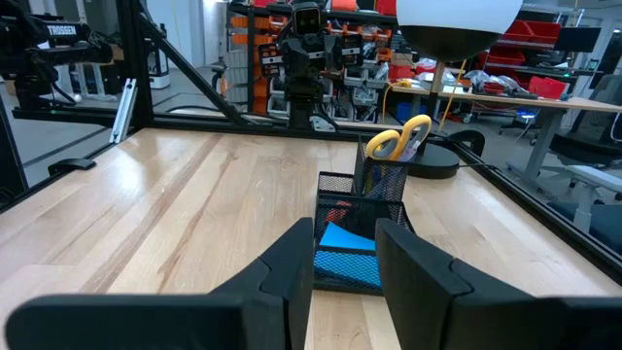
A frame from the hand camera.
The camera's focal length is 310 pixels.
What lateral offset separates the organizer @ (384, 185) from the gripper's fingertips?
7.3 centimeters to the right
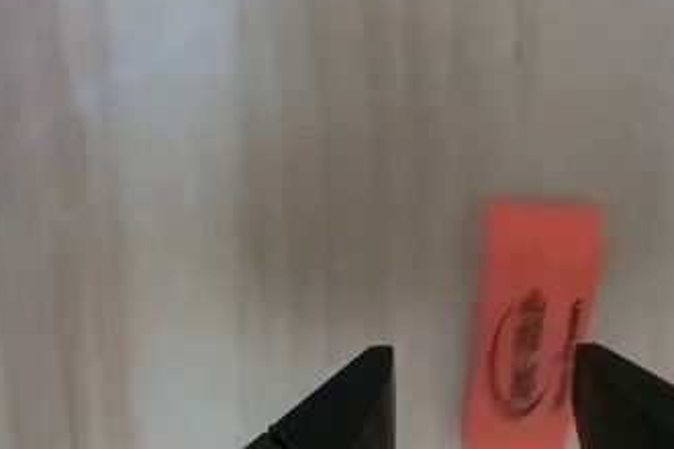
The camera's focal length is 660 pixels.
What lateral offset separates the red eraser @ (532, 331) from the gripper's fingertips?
1.1 centimeters to the right
